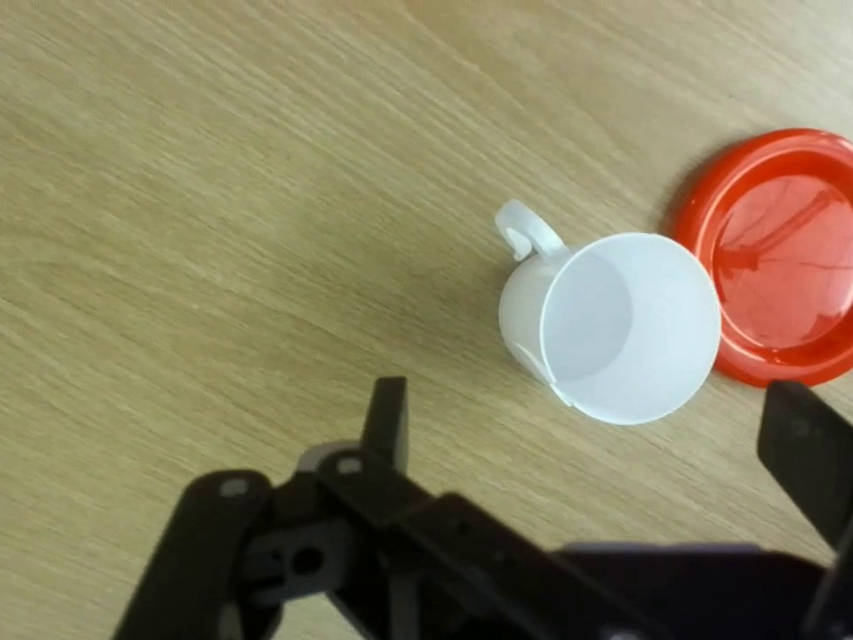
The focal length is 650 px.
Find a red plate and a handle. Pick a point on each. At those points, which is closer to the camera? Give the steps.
Red plate: pixel (793, 229), depth ≈ 33.6 cm
Handle: pixel (528, 234), depth ≈ 24.2 cm
Comparison: 24.2 < 33.6
Closer to the camera: handle
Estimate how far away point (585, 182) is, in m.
0.320
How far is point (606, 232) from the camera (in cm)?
32.4
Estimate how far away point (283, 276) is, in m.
0.298
